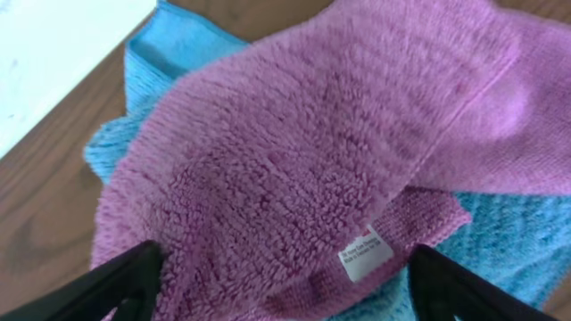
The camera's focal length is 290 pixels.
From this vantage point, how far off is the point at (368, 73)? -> Around 10.0 centimetres.
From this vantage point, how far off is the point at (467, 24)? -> Around 10.3 centimetres.
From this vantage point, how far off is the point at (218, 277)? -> Around 8.8 centimetres.
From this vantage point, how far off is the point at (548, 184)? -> Around 10.1 centimetres.
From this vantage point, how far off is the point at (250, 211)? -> Around 9.1 centimetres.
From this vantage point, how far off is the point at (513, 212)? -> Around 10.5 centimetres.
